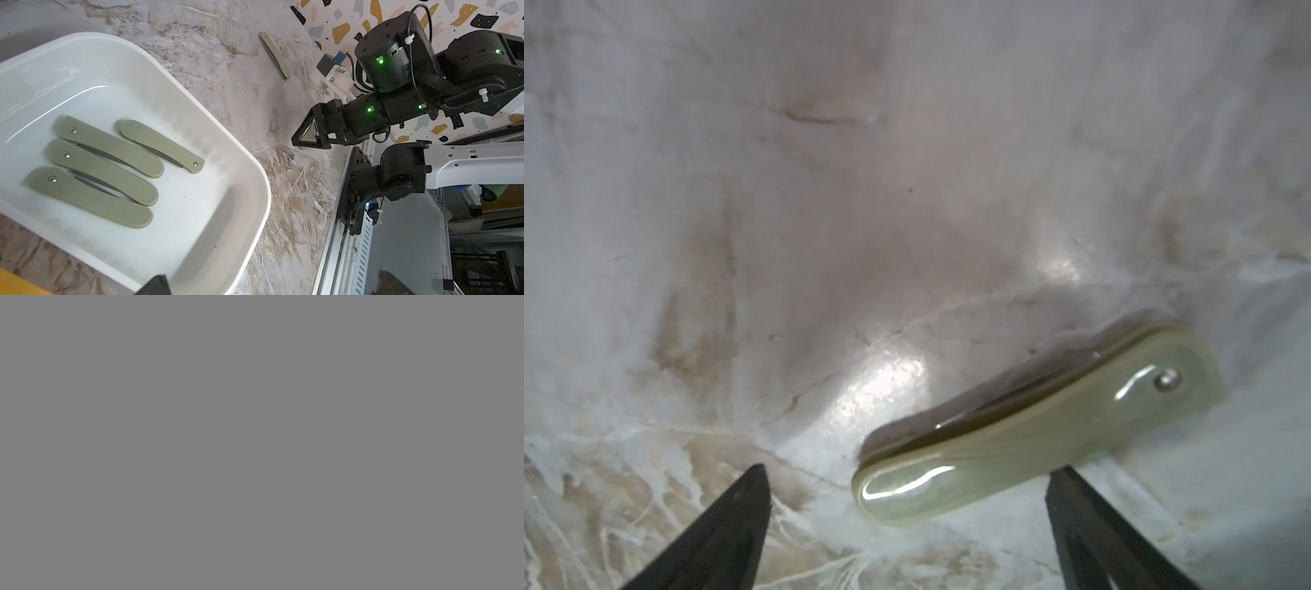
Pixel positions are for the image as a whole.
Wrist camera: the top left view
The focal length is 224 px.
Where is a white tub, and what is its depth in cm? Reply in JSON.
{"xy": [233, 191], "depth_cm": 30.3}
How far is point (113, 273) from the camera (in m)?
0.162
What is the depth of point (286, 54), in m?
0.498
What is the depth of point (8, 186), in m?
0.184
